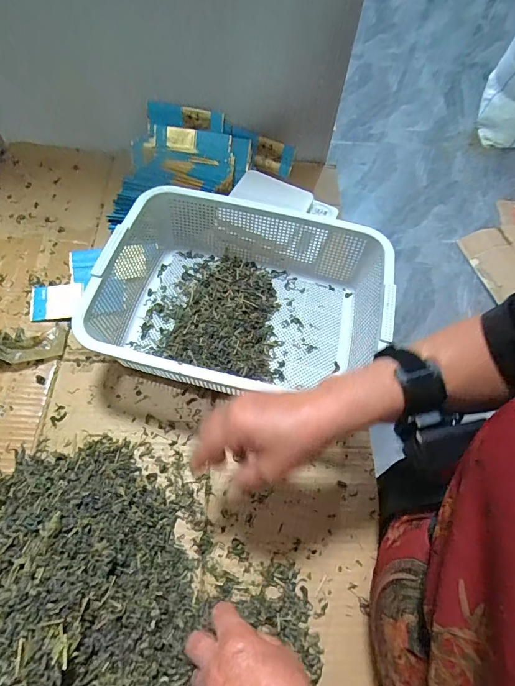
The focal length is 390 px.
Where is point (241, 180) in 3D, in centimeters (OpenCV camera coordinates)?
(-2.8, -27.4, 65.3)

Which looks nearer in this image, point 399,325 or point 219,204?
point 219,204

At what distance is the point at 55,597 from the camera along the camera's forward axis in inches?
12.21

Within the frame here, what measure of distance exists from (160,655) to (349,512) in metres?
0.233

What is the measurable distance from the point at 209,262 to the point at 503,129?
251.5cm

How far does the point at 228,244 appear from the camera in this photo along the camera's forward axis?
59.9 cm

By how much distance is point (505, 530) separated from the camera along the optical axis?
0.186 metres

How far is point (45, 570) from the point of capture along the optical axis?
325mm

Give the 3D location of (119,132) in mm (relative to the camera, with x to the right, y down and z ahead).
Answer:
(-243, -372, 685)

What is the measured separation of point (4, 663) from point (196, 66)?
0.998 m

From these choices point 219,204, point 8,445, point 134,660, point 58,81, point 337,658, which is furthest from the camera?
point 58,81

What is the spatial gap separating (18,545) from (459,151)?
2590 millimetres

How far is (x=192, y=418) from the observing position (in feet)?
1.612

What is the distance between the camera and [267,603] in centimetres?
39.6

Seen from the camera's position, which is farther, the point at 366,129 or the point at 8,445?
the point at 366,129

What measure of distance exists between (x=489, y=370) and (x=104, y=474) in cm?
40.0

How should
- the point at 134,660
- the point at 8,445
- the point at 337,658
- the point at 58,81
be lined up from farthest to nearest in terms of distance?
the point at 58,81, the point at 8,445, the point at 337,658, the point at 134,660

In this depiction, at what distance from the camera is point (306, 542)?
0.429 metres

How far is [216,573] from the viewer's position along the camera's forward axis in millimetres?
409

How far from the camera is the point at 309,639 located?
1.263 ft

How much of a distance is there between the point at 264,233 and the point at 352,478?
356 millimetres

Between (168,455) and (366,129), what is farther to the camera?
(366,129)

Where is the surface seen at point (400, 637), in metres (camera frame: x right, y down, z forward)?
(0.110, 0.226, 0.298)
